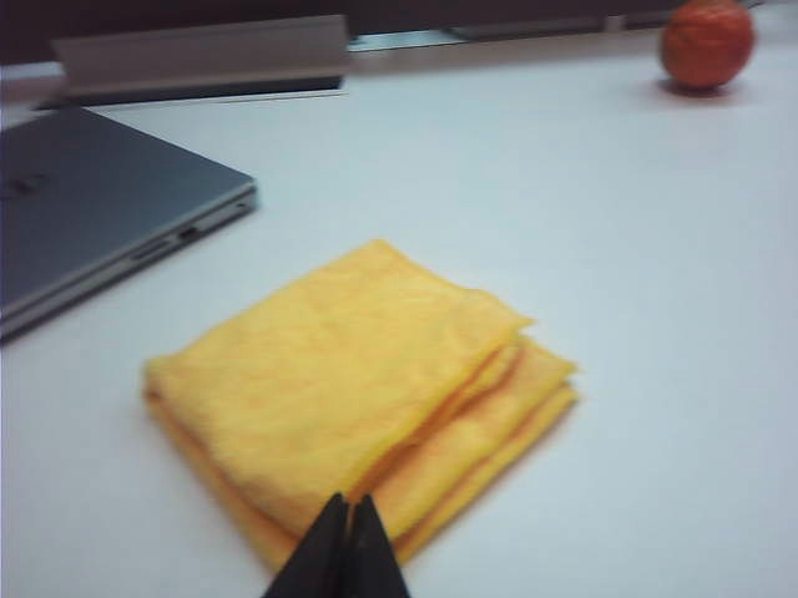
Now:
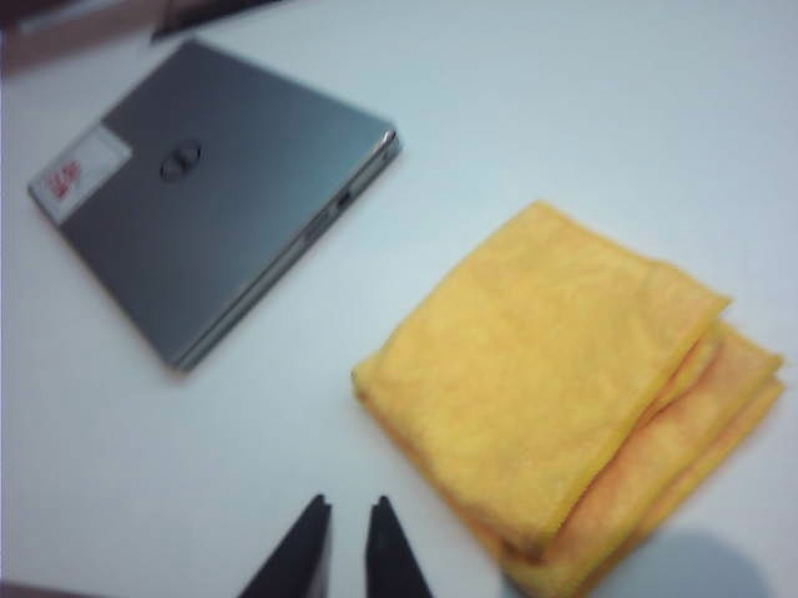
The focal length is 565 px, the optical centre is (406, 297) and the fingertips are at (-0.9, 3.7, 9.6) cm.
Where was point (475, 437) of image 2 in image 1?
[270, 420]
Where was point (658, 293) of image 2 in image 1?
[471, 310]
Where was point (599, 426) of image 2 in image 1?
[400, 406]
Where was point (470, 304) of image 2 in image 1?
[295, 314]
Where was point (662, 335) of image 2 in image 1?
[471, 339]
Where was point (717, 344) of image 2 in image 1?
[519, 349]
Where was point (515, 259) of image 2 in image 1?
[347, 282]
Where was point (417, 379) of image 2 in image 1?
[219, 367]
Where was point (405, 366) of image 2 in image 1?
[210, 357]
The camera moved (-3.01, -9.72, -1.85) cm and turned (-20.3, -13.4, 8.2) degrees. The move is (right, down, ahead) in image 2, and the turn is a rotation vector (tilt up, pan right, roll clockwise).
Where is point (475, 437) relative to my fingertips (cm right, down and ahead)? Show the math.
In image 1: (270, 420)
Lens distortion: small
Without the rotation = (270, 420) rotated by (20.3, 13.4, -8.2) degrees = (411, 225)
Disparity in y = 225 - 437 = -212 px
Pixels from centre = 225 - 297 = -72 px
Depth = (focal length * move down - pixels from centre * move ahead) / disparity = (565 * (-9.72) - (-72) * (-1.85)) / (-212) = (-5491.8 - 133.2) / (-212) = -5625 / (-212) = 26.5 cm
Right of the camera = (x - centre x) * depth / focal length = (475 - 406) * 26.5 / 565 = 3.2 cm
Down from the camera = (y - centre y) * depth / focal length = (437 - 297) * 26.5 / 565 = 6.6 cm
Offset = (right, down, depth) - fingertips = (3.2, 6.6, 26.5) - (-0.9, 3.7, 9.6) = (4.1, 2.9, 16.9) cm
Between the fingers? no
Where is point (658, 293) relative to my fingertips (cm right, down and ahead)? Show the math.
In image 1: (471, 310)
Lens distortion: small
Without the rotation = (471, 310) rotated by (20.3, 13.4, -8.2) degrees = (607, 76)
Disparity in y = 76 - 293 = -217 px
Pixels from centre = 76 - 297 = -221 px
Depth = (focal length * move down - pixels from centre * move ahead) / disparity = (565 * (-9.72) - (-221) * (-1.85)) / (-217) = (-5491.8 - 408.85) / (-217) = -5900.65 / (-217) = 27.2 cm
Right of the camera = (x - centre x) * depth / focal length = (658 - 406) * 27.2 / 565 = 12.1 cm
Down from the camera = (y - centre y) * depth / focal length = (293 - 297) * 27.2 / 565 = -0.2 cm
Offset = (right, down, depth) - fingertips = (12.1, -0.2, 27.2) - (-0.9, 3.7, 9.6) = (13.0, -3.9, 17.6) cm
Between the fingers? no
